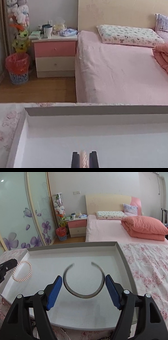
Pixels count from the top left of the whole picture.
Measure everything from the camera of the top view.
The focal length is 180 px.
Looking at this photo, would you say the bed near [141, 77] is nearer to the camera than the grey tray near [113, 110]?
No
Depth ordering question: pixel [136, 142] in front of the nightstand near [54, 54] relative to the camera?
Yes
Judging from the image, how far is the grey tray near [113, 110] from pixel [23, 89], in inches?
About 63.4 inches
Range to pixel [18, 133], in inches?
About 7.5 inches
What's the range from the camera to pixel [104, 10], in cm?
About 186.2 centimeters
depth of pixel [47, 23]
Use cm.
About 193.2 centimeters
